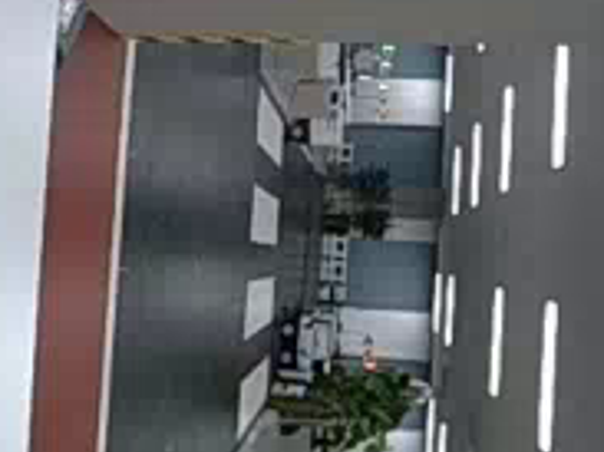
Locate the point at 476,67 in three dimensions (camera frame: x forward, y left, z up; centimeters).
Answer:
(935.6, -221.9, 203.7)

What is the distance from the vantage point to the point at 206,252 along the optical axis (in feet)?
16.25

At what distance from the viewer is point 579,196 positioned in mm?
5888

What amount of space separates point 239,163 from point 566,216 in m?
2.78

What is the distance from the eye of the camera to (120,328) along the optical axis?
3256 millimetres

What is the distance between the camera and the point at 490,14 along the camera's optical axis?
2.55 meters

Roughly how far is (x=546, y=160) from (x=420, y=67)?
11.654 feet

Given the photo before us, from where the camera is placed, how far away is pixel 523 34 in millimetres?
2743

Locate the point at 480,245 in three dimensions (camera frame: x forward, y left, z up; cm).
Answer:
(950.1, -227.9, -25.1)

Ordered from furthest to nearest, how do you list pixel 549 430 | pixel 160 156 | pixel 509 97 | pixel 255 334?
pixel 509 97 > pixel 255 334 > pixel 549 430 > pixel 160 156

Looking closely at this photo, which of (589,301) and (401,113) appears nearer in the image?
(589,301)

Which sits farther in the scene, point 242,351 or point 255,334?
point 255,334

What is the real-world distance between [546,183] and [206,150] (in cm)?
364.9

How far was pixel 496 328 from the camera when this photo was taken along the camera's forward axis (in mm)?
8629

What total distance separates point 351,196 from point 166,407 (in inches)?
261.40

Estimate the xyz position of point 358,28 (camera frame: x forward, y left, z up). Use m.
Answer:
(2.739, -0.208, 0.755)

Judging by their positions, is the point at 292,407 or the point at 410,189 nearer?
the point at 292,407

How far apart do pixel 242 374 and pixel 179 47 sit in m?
3.61

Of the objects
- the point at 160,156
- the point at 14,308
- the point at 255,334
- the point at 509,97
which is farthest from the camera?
the point at 509,97

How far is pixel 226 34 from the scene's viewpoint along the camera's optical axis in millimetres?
2909

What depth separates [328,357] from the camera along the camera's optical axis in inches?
389.56

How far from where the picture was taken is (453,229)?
971.8 cm

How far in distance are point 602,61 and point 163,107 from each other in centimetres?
343.8
